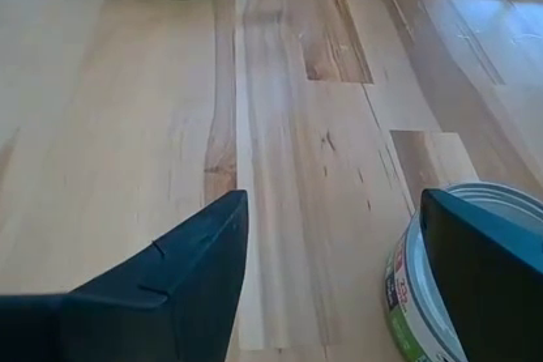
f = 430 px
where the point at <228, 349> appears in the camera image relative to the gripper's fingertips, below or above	below
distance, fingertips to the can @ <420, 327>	7.0cm
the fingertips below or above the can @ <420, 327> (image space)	above
